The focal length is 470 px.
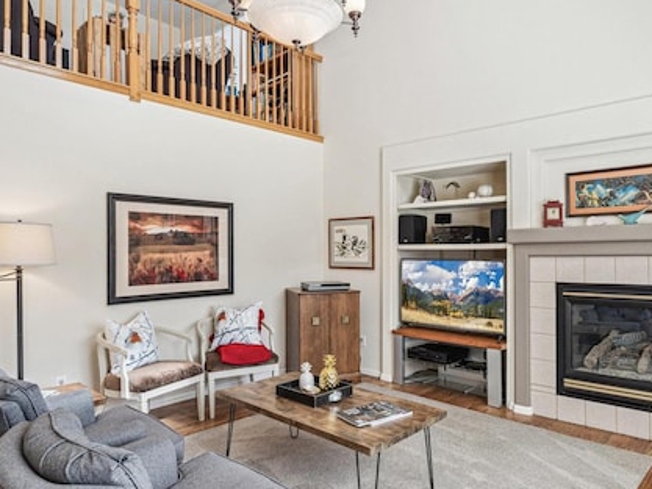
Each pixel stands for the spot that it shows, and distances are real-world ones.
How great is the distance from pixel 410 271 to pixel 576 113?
6.52 ft

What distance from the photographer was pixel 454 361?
14.5 feet

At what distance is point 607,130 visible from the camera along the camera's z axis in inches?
129

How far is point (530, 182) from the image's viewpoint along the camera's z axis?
3661mm

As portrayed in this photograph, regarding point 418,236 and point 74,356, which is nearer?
point 74,356

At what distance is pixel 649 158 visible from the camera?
3150 millimetres

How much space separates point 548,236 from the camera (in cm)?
345

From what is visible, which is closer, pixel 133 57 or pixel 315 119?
pixel 133 57

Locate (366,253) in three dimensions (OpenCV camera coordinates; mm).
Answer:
(436, 100, 4878)

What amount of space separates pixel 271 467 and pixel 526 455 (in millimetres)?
1586

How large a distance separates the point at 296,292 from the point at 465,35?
9.27 ft

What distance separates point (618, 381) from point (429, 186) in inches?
91.8

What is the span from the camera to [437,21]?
4306 millimetres

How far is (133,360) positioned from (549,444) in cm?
302

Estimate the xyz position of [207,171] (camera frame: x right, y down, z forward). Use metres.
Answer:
(-1.06, -0.66, 4.41)

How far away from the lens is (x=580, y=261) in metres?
3.35

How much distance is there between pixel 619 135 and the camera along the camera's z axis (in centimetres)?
321

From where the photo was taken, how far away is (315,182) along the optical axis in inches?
209

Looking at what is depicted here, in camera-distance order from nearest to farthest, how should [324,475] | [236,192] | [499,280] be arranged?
[324,475], [499,280], [236,192]

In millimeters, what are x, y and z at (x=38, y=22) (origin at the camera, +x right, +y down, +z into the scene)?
(-2230, -1733, 3929)

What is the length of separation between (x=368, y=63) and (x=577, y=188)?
251cm

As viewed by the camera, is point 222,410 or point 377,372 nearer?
point 222,410

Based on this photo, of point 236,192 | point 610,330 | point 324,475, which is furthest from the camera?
point 236,192
